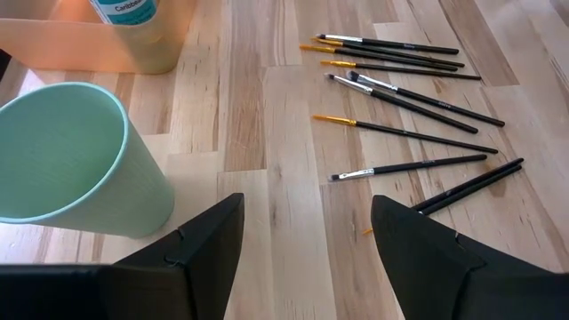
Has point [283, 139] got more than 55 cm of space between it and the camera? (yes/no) no
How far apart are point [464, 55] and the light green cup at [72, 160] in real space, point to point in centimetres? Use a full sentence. A string stretched from point [464, 55] to the light green cup at [72, 160] would measure 38 cm.
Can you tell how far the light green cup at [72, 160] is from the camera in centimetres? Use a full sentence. From the viewpoint of this photo, the light green cup at [72, 160] is 20 cm away.
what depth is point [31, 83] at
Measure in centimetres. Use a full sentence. The distance between the lens and point [31, 83] is 30 cm.
